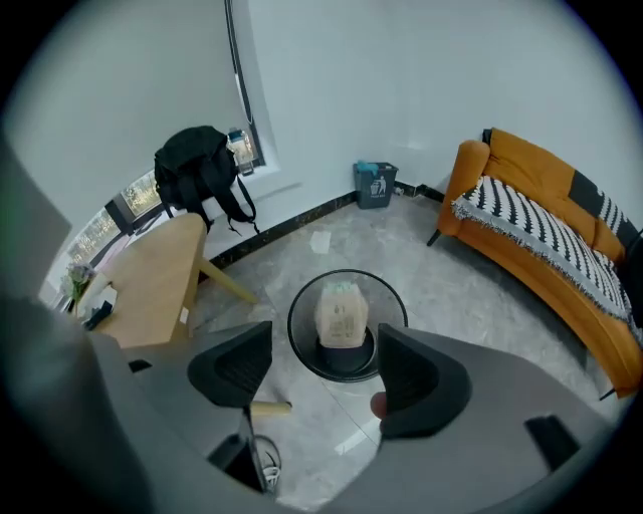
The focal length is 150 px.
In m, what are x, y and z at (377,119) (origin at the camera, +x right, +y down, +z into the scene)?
(0.367, -0.911, 0.783)

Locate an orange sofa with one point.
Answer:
(541,173)

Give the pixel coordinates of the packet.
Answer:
(340, 315)

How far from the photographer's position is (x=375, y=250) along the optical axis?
74.2cm

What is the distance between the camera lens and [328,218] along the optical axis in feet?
3.268

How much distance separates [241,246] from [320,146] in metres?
0.695

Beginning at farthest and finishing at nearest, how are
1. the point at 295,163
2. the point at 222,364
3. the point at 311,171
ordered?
1. the point at 311,171
2. the point at 295,163
3. the point at 222,364

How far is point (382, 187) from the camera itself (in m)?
0.899

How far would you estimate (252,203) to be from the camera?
66.8 cm

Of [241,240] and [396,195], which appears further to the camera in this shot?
[396,195]

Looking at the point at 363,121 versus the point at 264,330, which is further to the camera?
the point at 363,121

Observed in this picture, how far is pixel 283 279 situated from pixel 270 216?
14.07 inches

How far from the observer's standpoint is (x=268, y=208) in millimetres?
755

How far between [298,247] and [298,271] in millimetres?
167

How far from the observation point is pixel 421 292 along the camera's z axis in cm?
54.9

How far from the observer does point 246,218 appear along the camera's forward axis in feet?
2.244

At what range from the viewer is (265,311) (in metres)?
0.577

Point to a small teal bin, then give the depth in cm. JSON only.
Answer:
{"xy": [376, 184], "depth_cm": 88.0}

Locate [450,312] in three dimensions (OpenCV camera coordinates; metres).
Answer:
(0.498, 0.222, 0.466)

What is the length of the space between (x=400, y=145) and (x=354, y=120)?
489mm

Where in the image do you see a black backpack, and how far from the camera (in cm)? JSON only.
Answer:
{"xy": [200, 170], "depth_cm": 47.9}
